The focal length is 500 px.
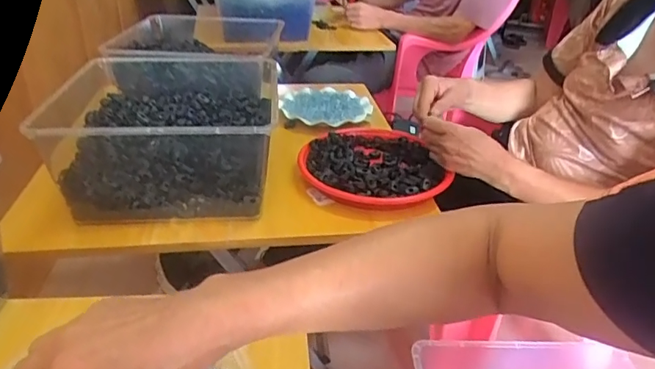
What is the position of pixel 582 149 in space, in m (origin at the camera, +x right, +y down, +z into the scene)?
(0.395, -0.054, 0.772)

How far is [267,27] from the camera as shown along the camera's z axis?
3.939 ft

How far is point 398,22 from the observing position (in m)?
1.727

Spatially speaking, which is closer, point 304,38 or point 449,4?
point 304,38

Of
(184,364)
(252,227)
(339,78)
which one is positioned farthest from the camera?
(339,78)

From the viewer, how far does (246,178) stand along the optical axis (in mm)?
722

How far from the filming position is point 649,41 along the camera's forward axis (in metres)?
0.731

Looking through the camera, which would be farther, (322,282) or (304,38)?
(304,38)

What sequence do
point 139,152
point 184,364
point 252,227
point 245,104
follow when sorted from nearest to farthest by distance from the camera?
point 184,364, point 252,227, point 139,152, point 245,104

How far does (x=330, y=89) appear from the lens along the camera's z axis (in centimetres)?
109.0

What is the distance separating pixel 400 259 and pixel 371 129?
570 mm

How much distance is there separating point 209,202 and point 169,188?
7.4 centimetres

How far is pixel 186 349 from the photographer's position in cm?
29.6

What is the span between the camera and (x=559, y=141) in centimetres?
79.0

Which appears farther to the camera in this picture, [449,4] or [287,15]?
[449,4]

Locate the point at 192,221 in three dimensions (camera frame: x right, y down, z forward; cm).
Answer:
(-18.1, 5.0, 66.7)

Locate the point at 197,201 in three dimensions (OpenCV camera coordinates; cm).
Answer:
(-18.0, 2.4, 69.3)

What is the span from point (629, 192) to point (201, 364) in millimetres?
265

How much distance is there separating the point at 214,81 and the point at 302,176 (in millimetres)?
290

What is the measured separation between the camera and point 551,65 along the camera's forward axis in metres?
0.940

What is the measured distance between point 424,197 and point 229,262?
0.355 meters

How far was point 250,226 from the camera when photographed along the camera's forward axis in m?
0.662

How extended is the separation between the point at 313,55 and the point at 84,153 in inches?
39.49
